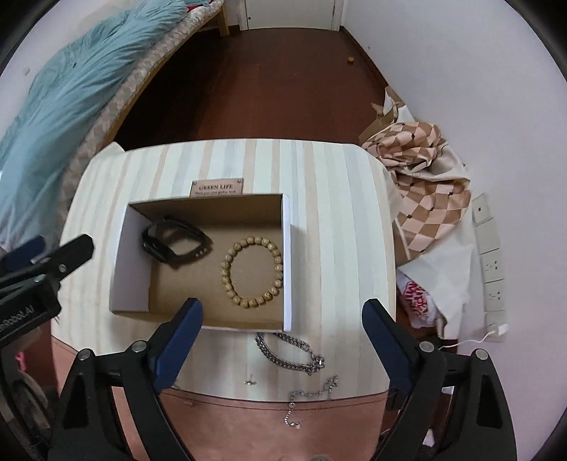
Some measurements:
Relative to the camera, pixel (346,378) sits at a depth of 20.7 centimeters.
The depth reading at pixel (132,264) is 20.2 centimeters.
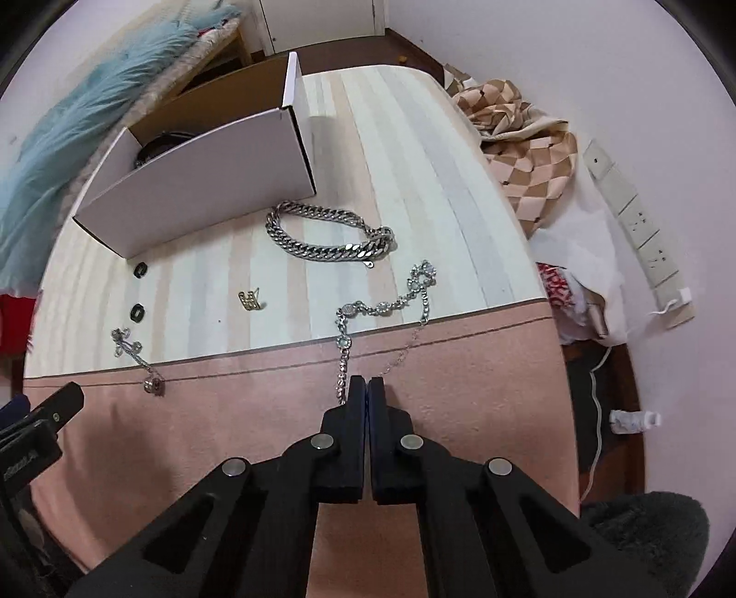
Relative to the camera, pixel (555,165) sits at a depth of 43.5 centimeters.
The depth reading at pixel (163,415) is 13.0 centimeters.
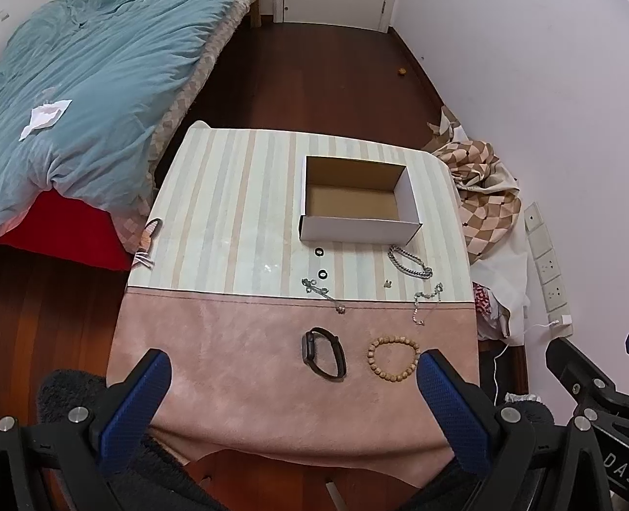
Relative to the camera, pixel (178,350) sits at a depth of 37.3 centimeters.
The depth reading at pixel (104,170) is 41.0 centimeters.
